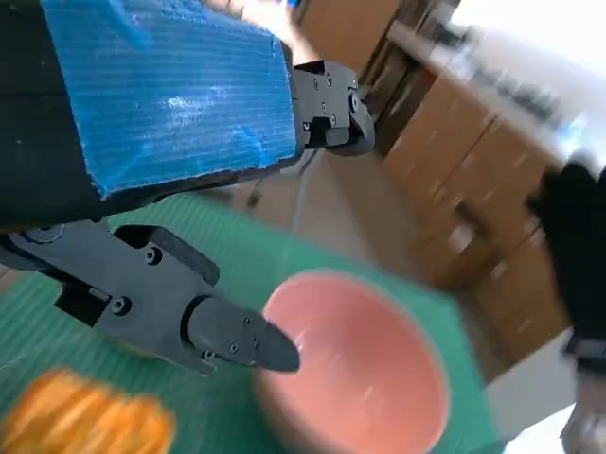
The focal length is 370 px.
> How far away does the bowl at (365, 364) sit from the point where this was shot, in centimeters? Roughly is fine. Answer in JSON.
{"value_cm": 42}
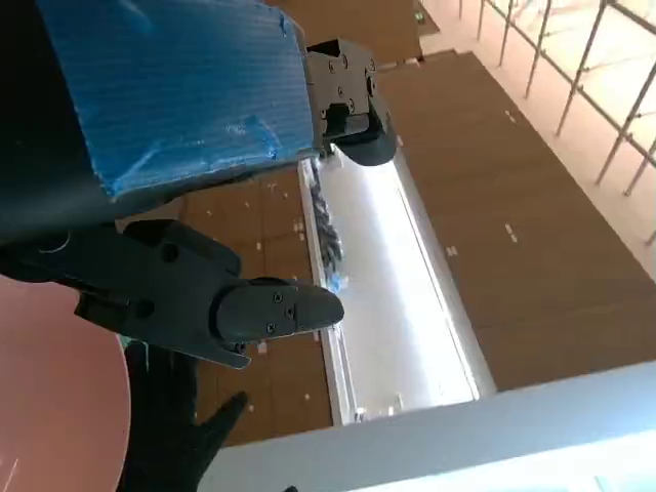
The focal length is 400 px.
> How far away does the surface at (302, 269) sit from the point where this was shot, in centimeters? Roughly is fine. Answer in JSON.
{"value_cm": 212}
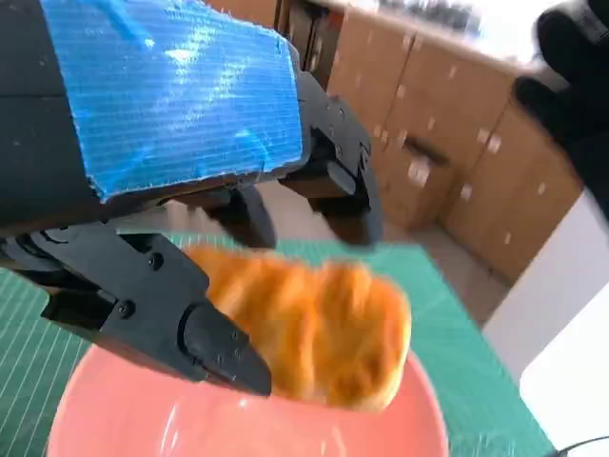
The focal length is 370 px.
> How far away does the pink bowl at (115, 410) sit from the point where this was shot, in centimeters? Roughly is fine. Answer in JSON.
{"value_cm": 20}
